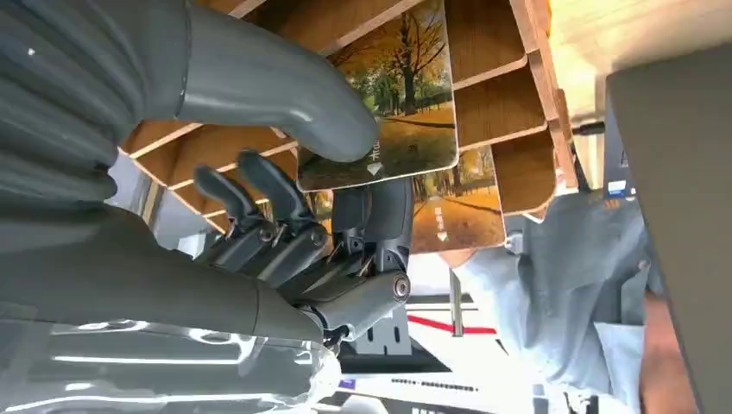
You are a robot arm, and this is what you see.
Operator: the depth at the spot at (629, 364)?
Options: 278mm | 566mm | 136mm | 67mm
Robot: 566mm
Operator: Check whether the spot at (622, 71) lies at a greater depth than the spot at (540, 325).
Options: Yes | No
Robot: No
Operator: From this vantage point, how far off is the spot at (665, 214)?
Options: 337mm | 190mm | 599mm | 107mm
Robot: 190mm
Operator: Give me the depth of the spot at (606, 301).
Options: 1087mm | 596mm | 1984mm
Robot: 596mm
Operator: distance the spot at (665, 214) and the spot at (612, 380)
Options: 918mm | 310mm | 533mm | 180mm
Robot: 533mm
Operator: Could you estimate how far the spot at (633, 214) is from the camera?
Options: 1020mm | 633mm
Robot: 633mm
